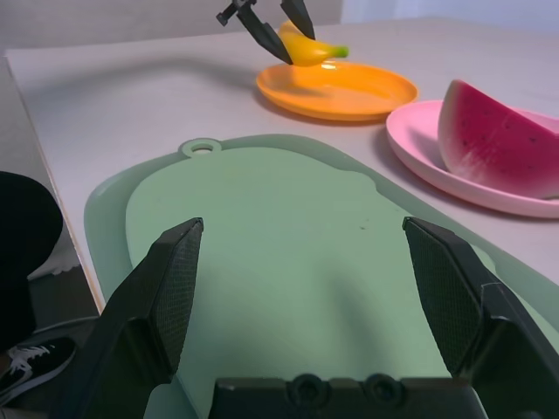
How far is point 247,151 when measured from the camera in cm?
31.1

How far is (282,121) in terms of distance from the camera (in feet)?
1.236

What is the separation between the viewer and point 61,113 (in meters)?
0.359

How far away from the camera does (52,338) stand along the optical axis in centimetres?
102.6

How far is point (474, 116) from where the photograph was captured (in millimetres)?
262

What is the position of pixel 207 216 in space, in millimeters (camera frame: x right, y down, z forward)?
(-46, 5, 235)

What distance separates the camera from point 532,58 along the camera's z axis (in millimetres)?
610

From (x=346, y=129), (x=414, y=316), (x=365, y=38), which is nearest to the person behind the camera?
(x=414, y=316)

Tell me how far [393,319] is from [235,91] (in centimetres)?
36.2

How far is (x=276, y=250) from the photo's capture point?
213 mm

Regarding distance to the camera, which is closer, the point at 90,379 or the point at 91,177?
the point at 90,379

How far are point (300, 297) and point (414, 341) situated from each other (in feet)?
0.197

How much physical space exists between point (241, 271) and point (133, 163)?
15.5cm

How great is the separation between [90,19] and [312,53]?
697mm

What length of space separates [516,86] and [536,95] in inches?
1.45

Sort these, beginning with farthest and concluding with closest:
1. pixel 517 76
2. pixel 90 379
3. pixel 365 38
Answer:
pixel 365 38, pixel 517 76, pixel 90 379

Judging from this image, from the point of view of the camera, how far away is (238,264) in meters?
0.202

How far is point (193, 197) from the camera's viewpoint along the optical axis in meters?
0.252

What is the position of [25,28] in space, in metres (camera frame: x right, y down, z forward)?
(-0.558, -0.406, 0.763)

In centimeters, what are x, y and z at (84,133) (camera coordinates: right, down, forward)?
(-18.2, -7.3, 32.6)

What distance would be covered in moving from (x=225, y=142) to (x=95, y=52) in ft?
1.282

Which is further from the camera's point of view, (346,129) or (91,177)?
(346,129)

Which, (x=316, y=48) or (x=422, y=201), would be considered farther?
(x=316, y=48)
